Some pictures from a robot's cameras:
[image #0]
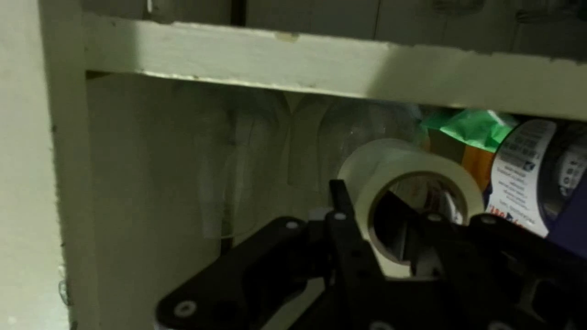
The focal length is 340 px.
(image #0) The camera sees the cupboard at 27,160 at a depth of 122 mm.
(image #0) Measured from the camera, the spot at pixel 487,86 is 128 mm away.
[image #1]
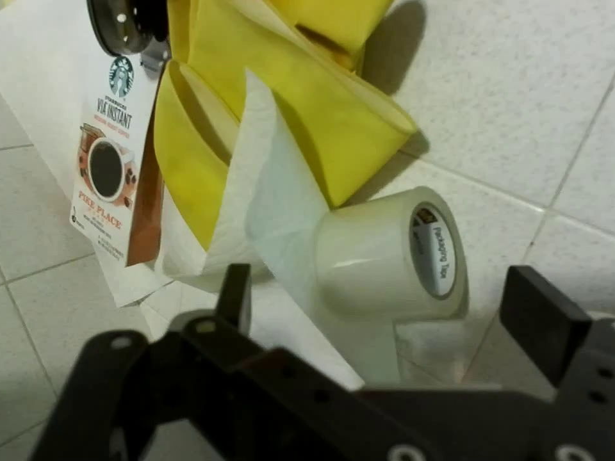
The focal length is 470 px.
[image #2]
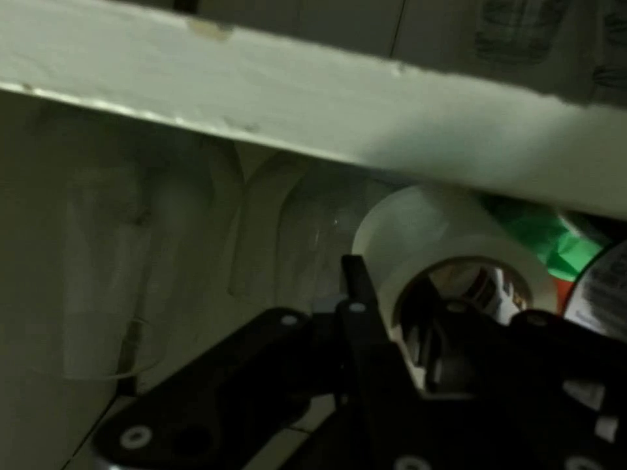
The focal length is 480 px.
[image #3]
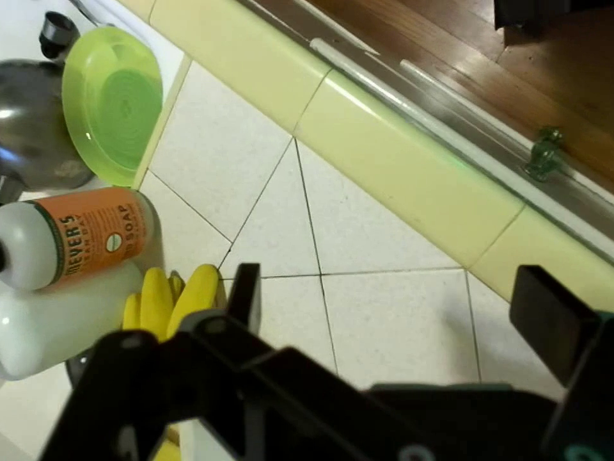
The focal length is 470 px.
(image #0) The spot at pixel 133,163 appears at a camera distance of 184 mm.
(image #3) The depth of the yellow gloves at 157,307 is 399 mm.
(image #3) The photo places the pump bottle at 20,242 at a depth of 324 mm.
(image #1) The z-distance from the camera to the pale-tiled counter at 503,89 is 201 mm.
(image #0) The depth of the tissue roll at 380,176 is 151 mm.
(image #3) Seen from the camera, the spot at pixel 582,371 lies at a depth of 93 mm.
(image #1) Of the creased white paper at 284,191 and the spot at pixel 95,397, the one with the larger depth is the creased white paper at 284,191.
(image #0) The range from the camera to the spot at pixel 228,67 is 129 mm.
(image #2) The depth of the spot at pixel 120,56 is 92 mm.
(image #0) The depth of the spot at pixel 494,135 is 214 mm.
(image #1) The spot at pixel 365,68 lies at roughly 234 mm from the camera.
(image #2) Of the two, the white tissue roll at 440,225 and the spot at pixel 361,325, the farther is the white tissue roll at 440,225.
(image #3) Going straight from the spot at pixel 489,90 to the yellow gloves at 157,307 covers 973 mm.
